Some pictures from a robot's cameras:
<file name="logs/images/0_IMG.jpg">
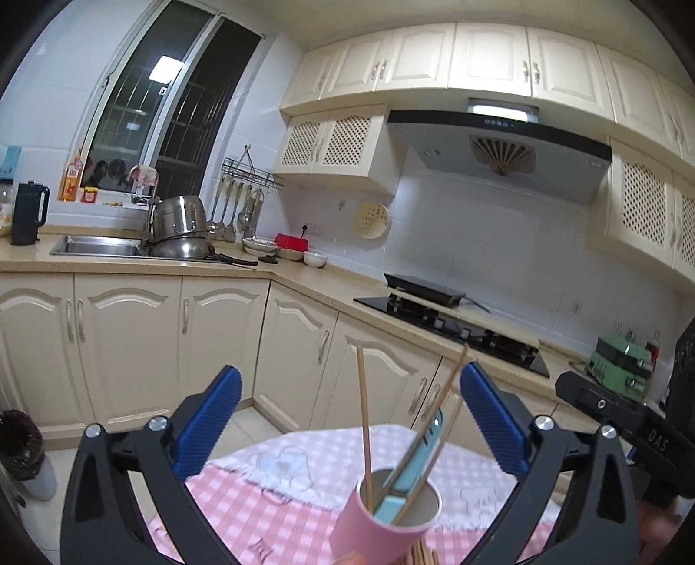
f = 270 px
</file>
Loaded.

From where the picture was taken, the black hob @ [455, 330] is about 89.8 centimeters away.
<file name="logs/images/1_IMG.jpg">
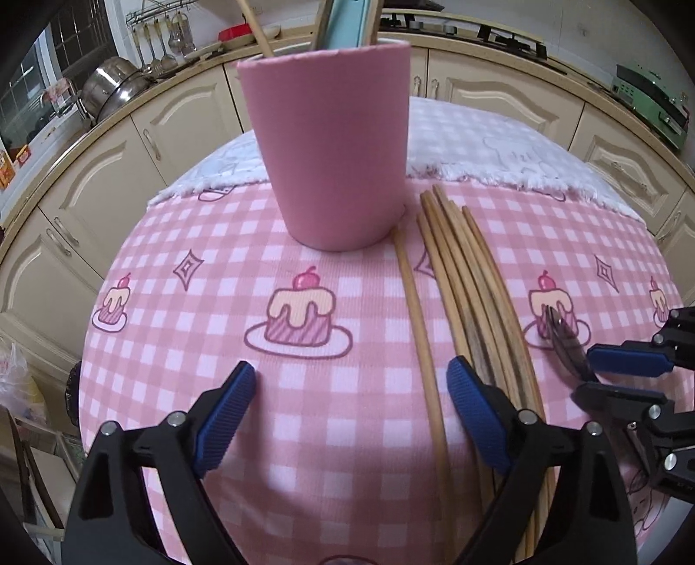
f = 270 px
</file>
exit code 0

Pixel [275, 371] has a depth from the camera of 11.9 centimeters.
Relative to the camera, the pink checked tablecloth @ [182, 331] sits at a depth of 13.3 centimeters.
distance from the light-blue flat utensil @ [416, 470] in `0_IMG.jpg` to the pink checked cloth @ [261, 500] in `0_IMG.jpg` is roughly 18.2 centimeters
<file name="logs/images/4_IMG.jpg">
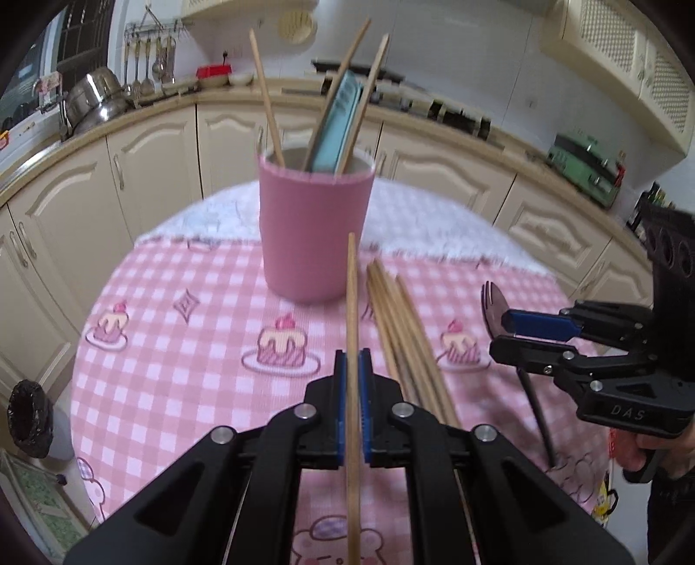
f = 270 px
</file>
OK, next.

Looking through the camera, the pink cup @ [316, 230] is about 16.8 centimeters away.
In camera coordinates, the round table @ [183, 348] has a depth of 16.7 centimeters.
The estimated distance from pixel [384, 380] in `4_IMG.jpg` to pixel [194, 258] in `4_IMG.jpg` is 22.3 centimeters.
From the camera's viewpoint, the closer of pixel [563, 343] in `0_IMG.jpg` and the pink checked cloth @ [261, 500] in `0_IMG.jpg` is the pink checked cloth @ [261, 500] in `0_IMG.jpg`.
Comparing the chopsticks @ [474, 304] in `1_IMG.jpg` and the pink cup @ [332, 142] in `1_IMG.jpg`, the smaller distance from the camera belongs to the pink cup.
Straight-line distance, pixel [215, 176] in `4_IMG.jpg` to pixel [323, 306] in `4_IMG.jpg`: 110.5 centimeters.
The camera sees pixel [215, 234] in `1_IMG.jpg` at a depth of 17.2 centimeters.
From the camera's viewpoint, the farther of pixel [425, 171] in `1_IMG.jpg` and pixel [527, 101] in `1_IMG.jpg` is pixel [527, 101] in `1_IMG.jpg`.
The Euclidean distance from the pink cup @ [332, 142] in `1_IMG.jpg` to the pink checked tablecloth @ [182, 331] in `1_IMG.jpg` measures 12.9 centimeters.
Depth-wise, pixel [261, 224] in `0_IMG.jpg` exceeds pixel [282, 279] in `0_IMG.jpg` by 55.1 centimeters.
